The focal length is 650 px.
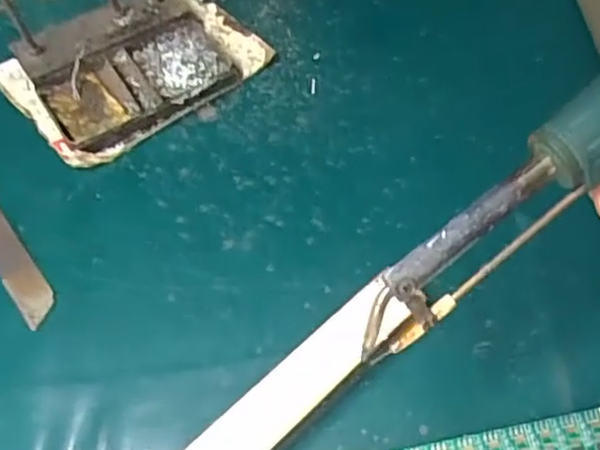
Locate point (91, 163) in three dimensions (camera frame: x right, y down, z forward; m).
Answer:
(-0.122, -0.037, 0.417)

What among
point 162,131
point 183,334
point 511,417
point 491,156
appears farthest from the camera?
point 162,131

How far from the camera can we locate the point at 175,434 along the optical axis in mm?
325

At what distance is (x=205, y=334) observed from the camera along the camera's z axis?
349 mm

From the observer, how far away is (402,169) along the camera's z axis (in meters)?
0.389

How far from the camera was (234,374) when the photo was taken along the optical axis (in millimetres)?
336

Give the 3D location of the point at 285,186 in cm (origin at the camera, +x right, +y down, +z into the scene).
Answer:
(-0.7, -2.3, 39.2)

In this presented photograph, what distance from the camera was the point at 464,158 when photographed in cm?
38.9

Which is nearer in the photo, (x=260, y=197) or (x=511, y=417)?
(x=511, y=417)

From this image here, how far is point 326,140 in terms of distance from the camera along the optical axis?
0.410m

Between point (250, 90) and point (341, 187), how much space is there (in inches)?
4.09

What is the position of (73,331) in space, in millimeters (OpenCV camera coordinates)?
(-113, 54, 357)

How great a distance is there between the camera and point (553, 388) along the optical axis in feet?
0.999

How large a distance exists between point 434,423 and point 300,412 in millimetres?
64

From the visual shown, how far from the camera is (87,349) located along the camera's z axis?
0.351 meters

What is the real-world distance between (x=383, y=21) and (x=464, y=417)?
11.27 inches

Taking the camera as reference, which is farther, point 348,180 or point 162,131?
point 162,131

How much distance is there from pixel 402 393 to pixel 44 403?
0.563ft

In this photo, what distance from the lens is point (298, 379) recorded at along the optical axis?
1.013ft

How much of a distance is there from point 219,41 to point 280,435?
283 mm

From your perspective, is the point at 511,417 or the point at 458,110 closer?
the point at 511,417

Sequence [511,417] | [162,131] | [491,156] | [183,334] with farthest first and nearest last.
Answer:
[162,131]
[491,156]
[183,334]
[511,417]

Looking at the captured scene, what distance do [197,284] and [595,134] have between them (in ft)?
0.720
